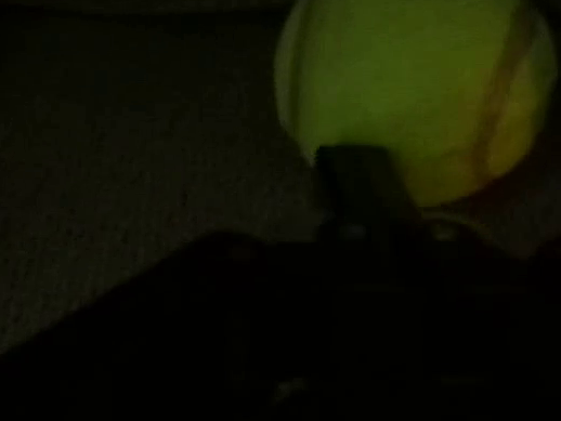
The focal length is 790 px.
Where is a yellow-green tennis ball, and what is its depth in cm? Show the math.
Pixel: (414, 56)
Edge pixels: (287, 18), (544, 116)
Apparent span = sqrt((544 - 287)**2 + (116 - 18)**2) = 275 px
True span ~ 5.8 cm
Distance = focal length * true span / apparent span = 790 * 5.8 / 275 = 16.7 cm
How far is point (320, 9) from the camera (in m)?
0.172
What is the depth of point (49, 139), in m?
0.211
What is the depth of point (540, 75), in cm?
16.1
